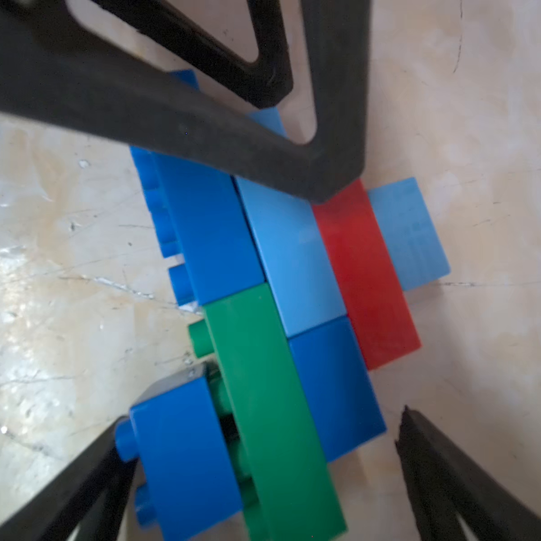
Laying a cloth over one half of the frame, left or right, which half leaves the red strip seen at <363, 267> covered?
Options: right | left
right
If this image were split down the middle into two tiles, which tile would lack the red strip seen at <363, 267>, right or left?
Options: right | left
left
